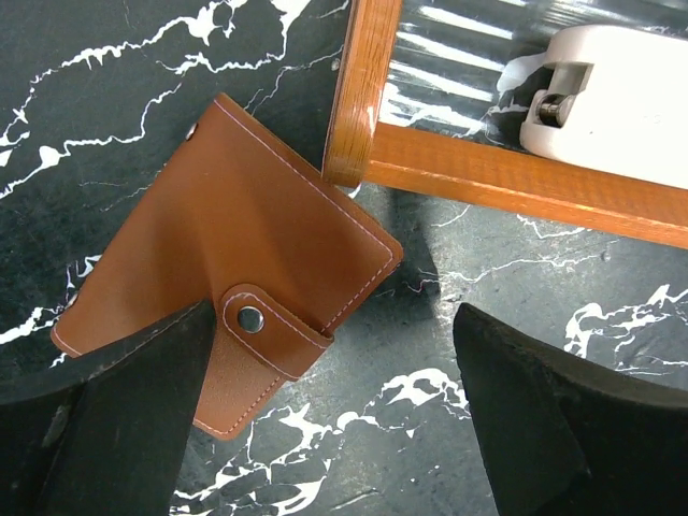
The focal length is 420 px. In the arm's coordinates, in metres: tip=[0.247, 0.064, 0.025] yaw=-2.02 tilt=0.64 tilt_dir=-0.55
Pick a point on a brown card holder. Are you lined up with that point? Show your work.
Brown card holder: pixel (240, 226)
Going straight down, the gripper lands at: (331, 314)
Error right in the picture ≈ -0.030 m
Error up in the picture ≈ 0.032 m
Picture right, in the arm's axes = (cos(yaw), sin(yaw)) = (cos(-2.02), sin(-2.02)) = (-0.434, -0.901)
Picture up, in the arm's axes = (-sin(yaw), cos(yaw)) = (0.901, -0.434)
Move = error right × picture right + error up × picture up = -0.030 × (-0.434, -0.901) + 0.032 × (0.901, -0.434) = (0.042, 0.013) m
Target = tip + move = (0.247, 0.064) + (0.042, 0.013) = (0.289, 0.077) m
Distance to move = √(0.042² + 0.013²) = 0.044 m
Lined up (within 0.02 m)? 0.044 ≥ 0.02, so no
